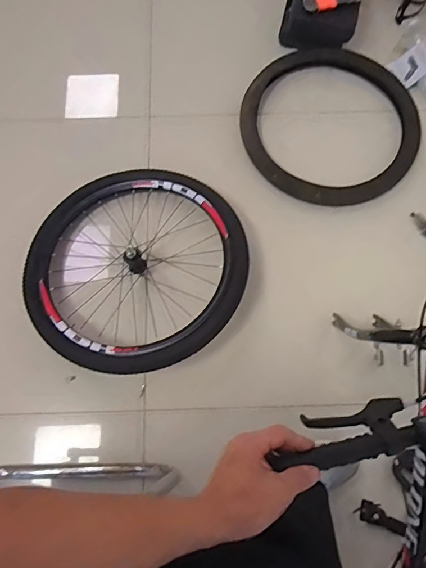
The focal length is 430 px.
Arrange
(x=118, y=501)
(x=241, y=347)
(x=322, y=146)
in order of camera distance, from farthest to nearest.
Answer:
(x=322, y=146) > (x=241, y=347) > (x=118, y=501)

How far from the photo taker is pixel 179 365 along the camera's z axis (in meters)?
1.024

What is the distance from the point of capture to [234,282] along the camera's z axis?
975 mm

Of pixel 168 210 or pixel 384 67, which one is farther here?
pixel 384 67

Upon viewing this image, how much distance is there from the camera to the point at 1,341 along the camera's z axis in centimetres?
96.2

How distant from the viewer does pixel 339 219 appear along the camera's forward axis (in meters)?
1.086

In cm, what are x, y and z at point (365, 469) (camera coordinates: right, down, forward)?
(34.4, 41.8, 96.1)

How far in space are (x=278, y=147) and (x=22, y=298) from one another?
76.1 centimetres

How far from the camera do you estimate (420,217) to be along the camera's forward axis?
44.13 inches

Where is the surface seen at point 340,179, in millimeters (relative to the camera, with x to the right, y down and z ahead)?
(337, -276, 1127)

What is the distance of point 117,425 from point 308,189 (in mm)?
757

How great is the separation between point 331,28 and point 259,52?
0.695 feet

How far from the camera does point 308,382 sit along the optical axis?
3.385 feet

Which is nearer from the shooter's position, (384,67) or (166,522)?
(166,522)

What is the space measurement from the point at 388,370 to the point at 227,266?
445 millimetres

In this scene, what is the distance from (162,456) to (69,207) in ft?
2.204

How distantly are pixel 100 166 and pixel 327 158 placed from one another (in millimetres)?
654

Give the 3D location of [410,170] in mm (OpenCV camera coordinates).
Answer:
(531, -306, 1144)

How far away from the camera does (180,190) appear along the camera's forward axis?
111.1cm

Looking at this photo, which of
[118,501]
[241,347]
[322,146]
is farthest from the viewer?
[322,146]

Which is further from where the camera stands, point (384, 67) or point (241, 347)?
point (384, 67)

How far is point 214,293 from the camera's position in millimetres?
971

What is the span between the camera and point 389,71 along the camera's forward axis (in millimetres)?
1241
